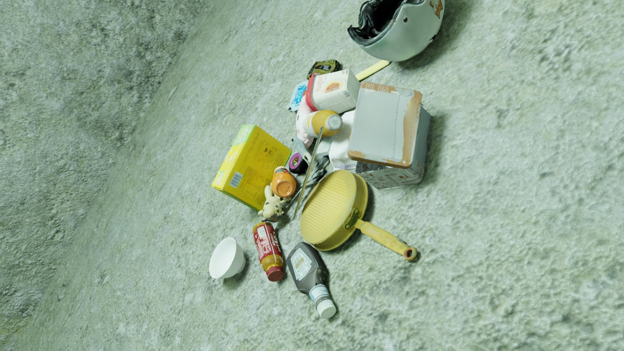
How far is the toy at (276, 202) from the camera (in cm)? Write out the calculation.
Edges: (268, 184), (276, 222)
Real size parallel to the image plane ~ 10.4 cm
Apparent size = sqrt((276 - 268)**2 + (222 - 184)**2) = 39 px
Focal length ~ 450 px
Depth = focal length * real size / apparent size = 450 * 10.4 / 39 = 120.0 cm
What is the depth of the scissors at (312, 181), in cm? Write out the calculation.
Edges: (322, 156), (291, 205)
Real size parallel to the image plane ~ 15.3 cm
Apparent size = sqrt((322 - 291)**2 + (205 - 156)**2) = 58 px
Depth = focal length * real size / apparent size = 450 * 15.3 / 58 = 118.7 cm
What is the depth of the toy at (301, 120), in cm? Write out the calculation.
Edges: (303, 95), (307, 148)
Real size parallel to the image plane ~ 15.2 cm
Apparent size = sqrt((307 - 303)**2 + (148 - 95)**2) = 53 px
Depth = focal length * real size / apparent size = 450 * 15.2 / 53 = 129.1 cm
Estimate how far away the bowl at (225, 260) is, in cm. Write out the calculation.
Edges: (227, 237), (227, 278)
Real size parallel to the image plane ~ 11.3 cm
Apparent size = 278 - 237 = 41 px
Depth = focal length * real size / apparent size = 450 * 11.3 / 41 = 124.0 cm
